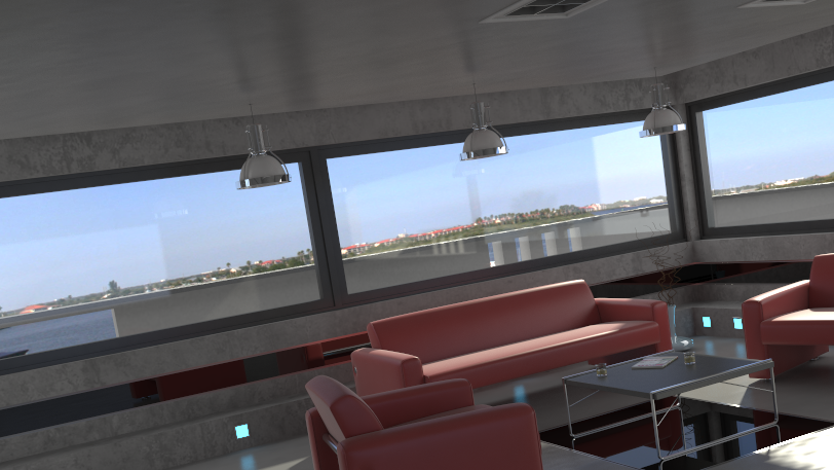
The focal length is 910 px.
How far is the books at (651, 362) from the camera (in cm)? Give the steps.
Edge pixels: (631, 367), (677, 357)
True span ≈ 33.8 cm
Span in pixels = √((677 − 631)² + (367 − 357)²) = 47 px
Distance from the camera = focal length × true span ÷ span in pixels = 910 × 33.8 ÷ 47 = 654.4 cm
